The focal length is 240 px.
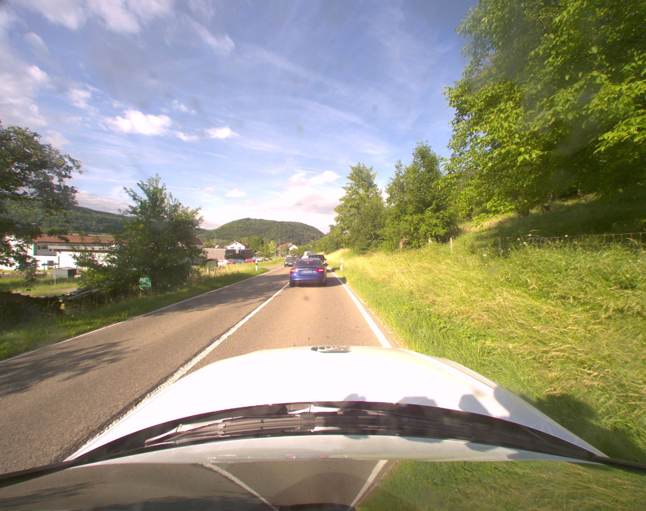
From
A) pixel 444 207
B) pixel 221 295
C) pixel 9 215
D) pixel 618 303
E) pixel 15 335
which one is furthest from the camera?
pixel 444 207

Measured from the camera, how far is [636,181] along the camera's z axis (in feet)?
25.7

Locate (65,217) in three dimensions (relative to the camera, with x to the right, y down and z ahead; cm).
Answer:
(-987, -137, 912)

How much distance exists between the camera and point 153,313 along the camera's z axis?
659 centimetres

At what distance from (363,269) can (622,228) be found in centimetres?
1247

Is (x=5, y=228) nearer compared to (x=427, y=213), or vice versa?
(x=5, y=228)

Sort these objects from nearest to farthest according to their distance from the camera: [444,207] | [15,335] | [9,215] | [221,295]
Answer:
[15,335] < [9,215] < [221,295] < [444,207]

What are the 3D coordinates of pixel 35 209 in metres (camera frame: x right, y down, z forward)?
(-10.85, -1.64, 8.98)

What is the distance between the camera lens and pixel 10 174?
5.08 meters

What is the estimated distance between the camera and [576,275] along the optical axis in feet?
17.8

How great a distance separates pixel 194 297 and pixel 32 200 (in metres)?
5.41

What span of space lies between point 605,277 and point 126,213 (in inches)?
627

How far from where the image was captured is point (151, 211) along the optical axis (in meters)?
11.3

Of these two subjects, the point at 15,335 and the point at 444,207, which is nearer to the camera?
the point at 15,335

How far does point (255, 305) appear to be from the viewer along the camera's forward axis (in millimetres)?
7474

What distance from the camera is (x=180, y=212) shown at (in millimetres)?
10712

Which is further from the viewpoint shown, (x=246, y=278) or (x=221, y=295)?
(x=246, y=278)

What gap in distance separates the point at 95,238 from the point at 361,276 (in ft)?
37.7

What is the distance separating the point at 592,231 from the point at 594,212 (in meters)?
6.52

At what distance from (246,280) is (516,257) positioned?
13516mm

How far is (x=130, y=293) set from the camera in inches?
383

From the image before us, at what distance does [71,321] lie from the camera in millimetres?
5518

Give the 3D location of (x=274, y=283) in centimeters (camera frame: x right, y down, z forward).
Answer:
(-292, 158, 1341)
